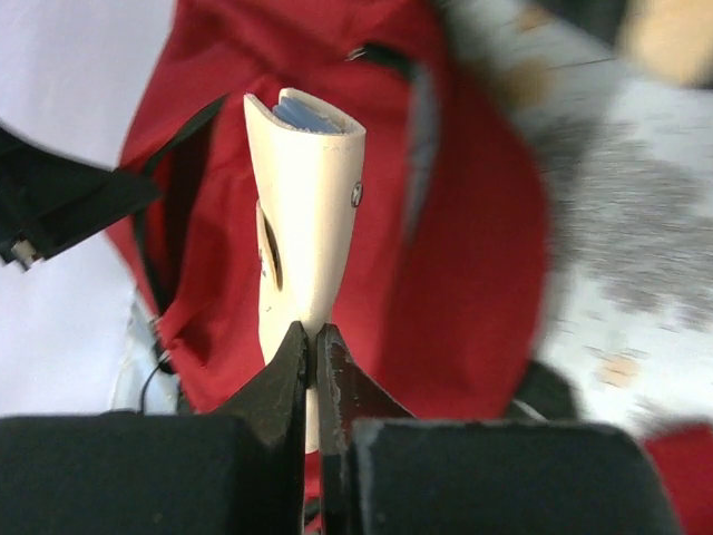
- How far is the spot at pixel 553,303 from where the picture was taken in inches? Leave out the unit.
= 10.9
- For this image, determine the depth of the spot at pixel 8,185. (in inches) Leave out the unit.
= 9.6
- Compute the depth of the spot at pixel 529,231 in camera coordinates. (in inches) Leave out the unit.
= 10.7
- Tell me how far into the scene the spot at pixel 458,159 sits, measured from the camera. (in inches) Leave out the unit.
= 10.8
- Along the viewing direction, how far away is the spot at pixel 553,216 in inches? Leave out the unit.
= 10.9
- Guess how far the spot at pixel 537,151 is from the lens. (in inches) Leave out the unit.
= 11.2
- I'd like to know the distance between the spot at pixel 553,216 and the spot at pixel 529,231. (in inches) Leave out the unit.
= 0.7
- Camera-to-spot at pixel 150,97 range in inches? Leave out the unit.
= 12.0
